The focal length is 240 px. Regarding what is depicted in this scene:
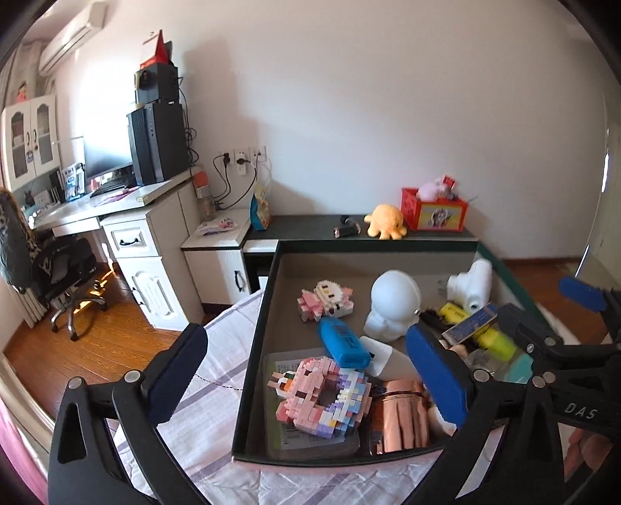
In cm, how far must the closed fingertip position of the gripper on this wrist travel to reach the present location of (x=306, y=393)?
4.7

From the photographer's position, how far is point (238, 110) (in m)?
1.03

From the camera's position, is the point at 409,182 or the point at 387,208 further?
the point at 409,182

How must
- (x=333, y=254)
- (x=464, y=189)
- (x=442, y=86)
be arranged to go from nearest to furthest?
1. (x=333, y=254)
2. (x=442, y=86)
3. (x=464, y=189)

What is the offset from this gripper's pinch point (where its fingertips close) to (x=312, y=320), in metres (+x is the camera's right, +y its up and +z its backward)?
(0.008, -0.032, -0.108)

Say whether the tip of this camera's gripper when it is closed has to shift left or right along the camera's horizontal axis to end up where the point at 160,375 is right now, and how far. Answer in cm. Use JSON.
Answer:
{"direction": "left", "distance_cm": 5.1}

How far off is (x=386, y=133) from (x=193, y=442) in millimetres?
1329

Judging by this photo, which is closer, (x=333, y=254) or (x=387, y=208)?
(x=333, y=254)

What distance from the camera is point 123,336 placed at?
1.03 m

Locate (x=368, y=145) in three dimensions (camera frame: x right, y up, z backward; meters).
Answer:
(0.328, 0.570, -1.114)

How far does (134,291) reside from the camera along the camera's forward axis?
3.149ft

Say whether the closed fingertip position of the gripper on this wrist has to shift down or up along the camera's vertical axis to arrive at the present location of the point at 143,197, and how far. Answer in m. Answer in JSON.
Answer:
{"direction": "up", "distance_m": 0.254}

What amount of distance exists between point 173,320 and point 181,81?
128.1 centimetres

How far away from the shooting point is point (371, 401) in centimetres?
12.4

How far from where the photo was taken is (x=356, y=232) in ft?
3.46

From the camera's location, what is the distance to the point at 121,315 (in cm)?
117.7

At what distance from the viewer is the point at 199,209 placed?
1.16 meters

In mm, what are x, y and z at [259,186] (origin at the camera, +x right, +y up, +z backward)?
(-232, 347, -1158)

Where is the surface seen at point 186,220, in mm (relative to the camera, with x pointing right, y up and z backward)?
(-570, 171, -1045)

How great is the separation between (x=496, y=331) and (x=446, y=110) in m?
1.32

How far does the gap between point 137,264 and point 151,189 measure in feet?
1.10

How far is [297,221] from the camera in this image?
123.3 cm

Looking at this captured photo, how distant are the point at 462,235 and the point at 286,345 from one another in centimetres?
122.2

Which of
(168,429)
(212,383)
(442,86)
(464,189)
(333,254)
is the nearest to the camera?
(168,429)

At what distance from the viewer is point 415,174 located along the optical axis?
3.866 feet

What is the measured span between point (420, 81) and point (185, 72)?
4.157 ft

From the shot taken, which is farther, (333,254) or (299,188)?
(299,188)
